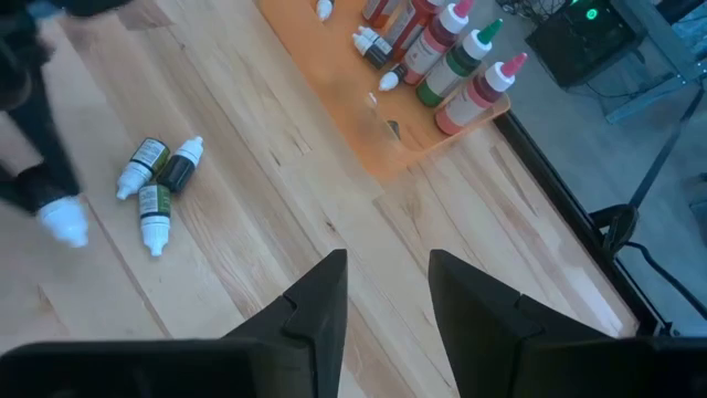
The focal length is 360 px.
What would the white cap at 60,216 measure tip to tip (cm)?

2.6 centimetres

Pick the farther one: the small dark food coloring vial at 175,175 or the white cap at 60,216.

the small dark food coloring vial

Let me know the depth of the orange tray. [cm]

32.1 centimetres

